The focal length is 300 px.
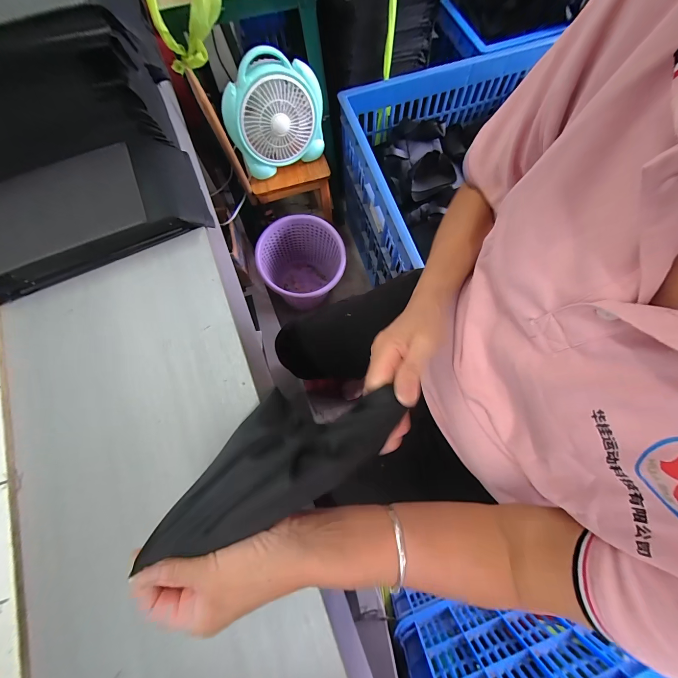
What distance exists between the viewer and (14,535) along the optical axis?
1.042 feet

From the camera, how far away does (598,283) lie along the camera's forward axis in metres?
0.187

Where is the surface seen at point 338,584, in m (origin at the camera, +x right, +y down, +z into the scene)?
(-0.001, 0.185, 0.223)

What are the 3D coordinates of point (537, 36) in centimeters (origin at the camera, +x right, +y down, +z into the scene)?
(57.5, -87.4, 85.5)

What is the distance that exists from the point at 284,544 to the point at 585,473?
0.720 feet

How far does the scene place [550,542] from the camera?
0.248 meters

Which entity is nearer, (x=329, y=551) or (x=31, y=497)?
(x=329, y=551)

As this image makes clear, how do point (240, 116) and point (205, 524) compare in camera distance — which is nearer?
point (205, 524)

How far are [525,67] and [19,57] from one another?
3.949ft

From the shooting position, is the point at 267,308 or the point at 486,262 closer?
the point at 486,262

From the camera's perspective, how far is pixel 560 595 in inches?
9.05

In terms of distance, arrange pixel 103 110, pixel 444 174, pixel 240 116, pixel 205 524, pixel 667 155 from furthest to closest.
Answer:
pixel 444 174
pixel 240 116
pixel 103 110
pixel 205 524
pixel 667 155

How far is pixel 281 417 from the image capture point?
0.253 metres

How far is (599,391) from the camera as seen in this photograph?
19.0cm

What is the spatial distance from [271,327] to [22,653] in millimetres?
724

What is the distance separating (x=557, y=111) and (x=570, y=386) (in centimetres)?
19.6

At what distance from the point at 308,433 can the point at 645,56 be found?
0.988 ft

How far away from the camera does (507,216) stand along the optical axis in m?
0.253

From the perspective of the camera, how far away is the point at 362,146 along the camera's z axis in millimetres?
836

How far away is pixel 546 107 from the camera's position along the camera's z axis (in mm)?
217

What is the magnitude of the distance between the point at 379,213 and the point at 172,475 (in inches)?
30.25

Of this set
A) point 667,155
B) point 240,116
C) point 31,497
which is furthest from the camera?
point 240,116

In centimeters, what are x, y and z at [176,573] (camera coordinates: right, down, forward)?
(-11.9, 17.2, 21.7)
